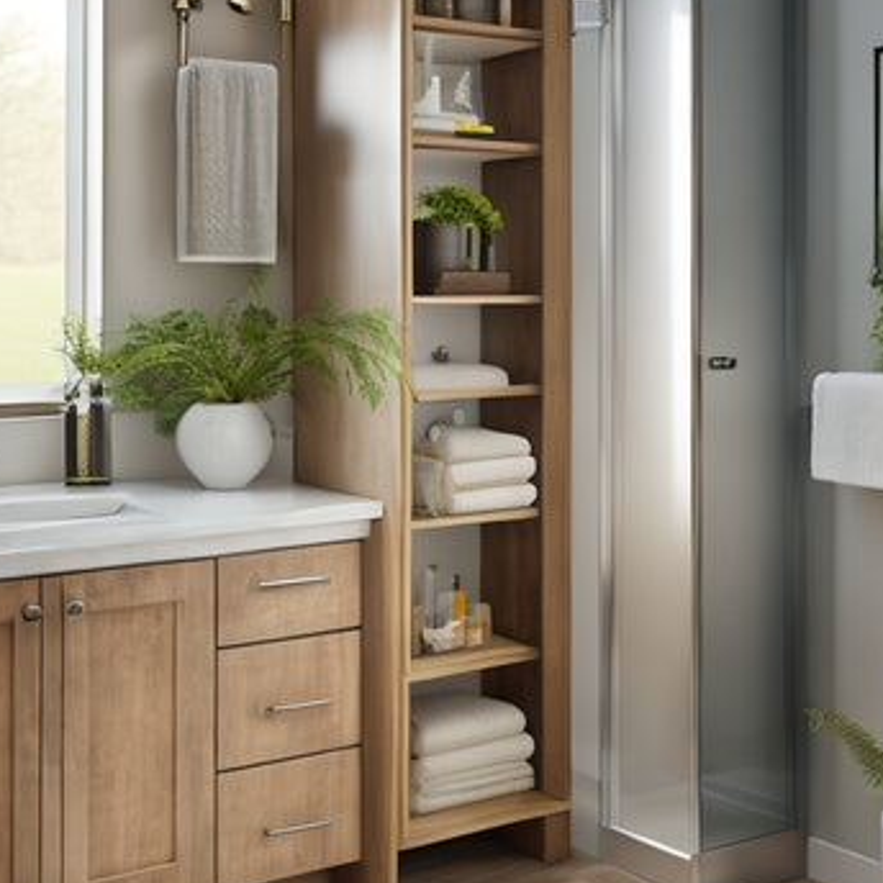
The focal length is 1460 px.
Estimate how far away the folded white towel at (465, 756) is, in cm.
337.3
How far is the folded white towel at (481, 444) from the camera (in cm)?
333.6
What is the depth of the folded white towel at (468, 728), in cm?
339.3
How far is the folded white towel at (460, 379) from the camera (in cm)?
332.0
